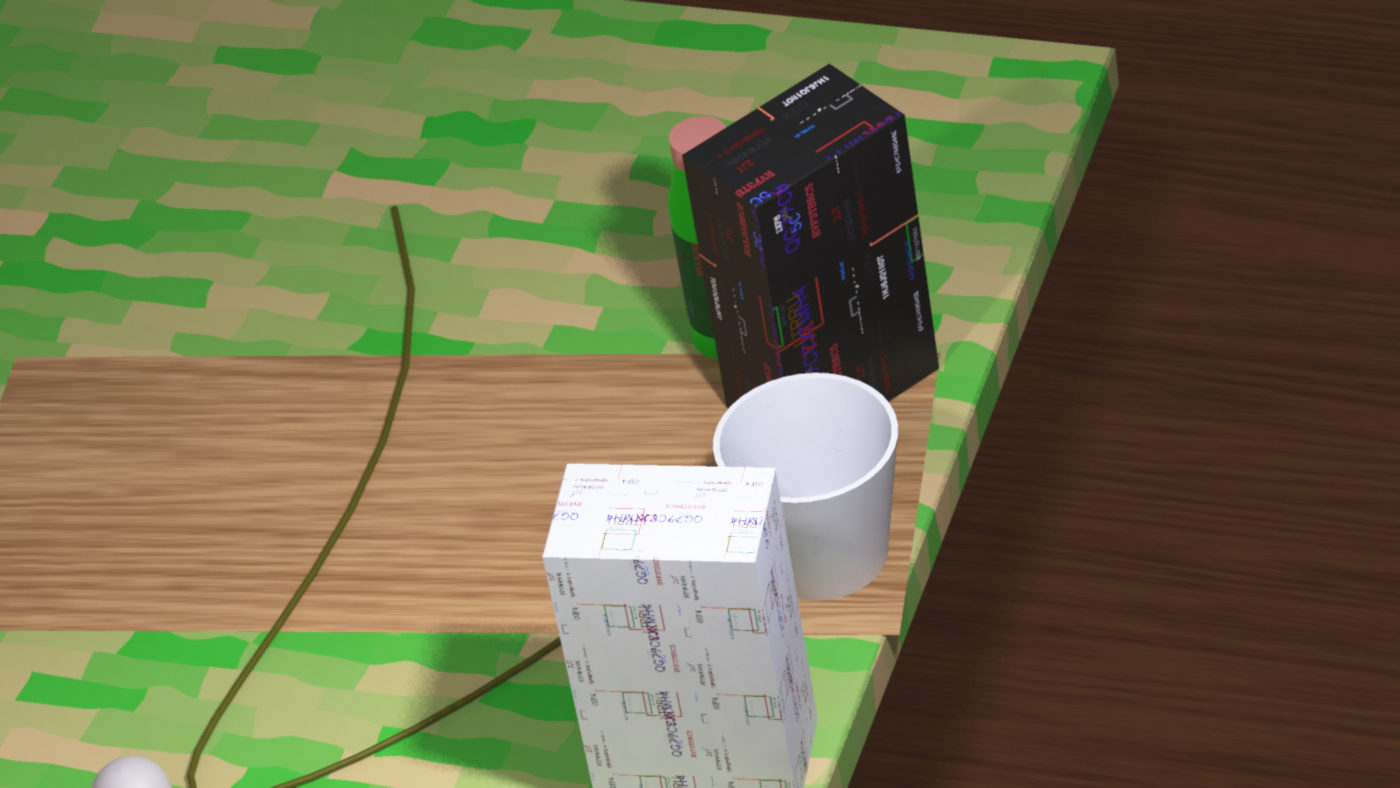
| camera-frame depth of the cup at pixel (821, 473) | 249 centimeters. |
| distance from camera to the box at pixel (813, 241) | 246 centimeters. |
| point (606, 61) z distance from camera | 280 centimeters. |
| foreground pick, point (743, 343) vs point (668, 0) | Point (743, 343). |
